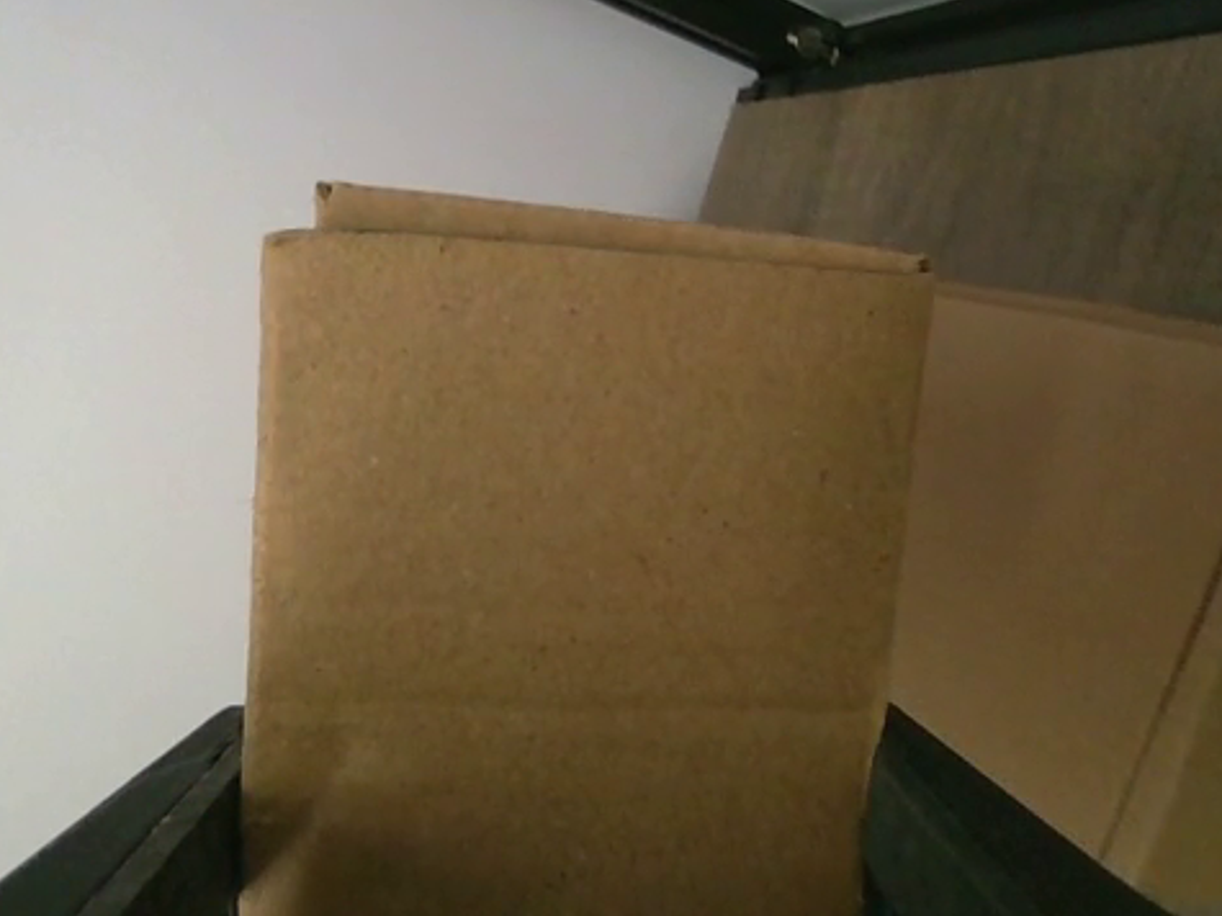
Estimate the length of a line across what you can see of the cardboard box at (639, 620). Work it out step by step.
Actual size ≈ 4.9 cm
Edge pixels: (253, 603), (887, 631)
Size in pixels = √((887 - 253)² + (631 - 603)²) = 635 px
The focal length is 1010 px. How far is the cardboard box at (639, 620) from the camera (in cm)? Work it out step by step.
Depth = focal length · actual size / size in pixels = 1010 · 4.9 / 635 = 7.8 cm
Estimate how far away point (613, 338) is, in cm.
7.4
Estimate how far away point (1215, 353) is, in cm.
16.6
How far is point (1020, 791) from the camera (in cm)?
18.2
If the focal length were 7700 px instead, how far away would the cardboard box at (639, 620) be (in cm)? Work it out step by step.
Depth = focal length · actual size / size in pixels = 7700 · 4.9 / 635 = 59.4 cm
